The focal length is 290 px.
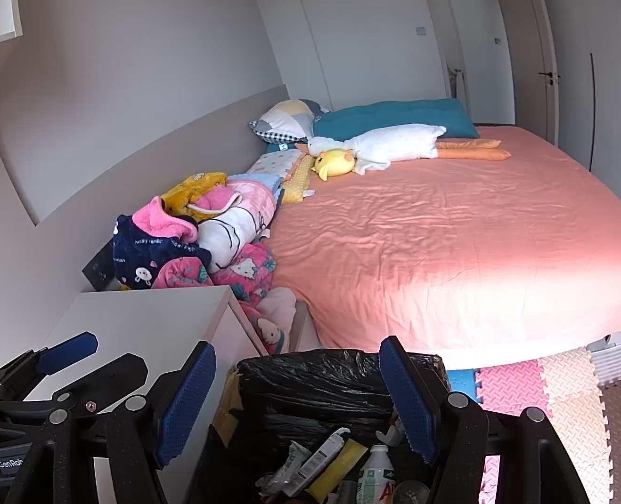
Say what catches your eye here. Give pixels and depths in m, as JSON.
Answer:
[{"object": "white bottle", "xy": [374, 481], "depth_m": 0.350}, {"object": "tube", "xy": [321, 460], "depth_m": 0.415}]

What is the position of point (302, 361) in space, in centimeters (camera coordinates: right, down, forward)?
(-1.2, 16.4, 41.2)

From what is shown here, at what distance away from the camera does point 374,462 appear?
0.383 meters

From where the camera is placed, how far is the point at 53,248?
1.666 ft

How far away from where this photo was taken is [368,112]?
66.58 inches

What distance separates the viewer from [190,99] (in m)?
1.115

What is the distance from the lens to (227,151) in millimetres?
1420

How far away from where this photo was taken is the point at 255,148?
1.759 metres

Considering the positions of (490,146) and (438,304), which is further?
(490,146)

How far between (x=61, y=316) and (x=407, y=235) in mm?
1050

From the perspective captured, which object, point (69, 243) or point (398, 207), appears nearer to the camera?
point (69, 243)

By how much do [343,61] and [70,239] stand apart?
2.637 meters

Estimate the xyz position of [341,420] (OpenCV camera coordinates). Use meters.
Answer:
(0.060, 0.310, 0.469)

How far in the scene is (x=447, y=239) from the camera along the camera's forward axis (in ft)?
2.792

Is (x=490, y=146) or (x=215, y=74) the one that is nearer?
(x=490, y=146)

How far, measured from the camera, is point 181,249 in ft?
2.070

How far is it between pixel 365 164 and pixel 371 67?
1.606 m

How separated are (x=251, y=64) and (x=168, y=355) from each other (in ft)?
6.934
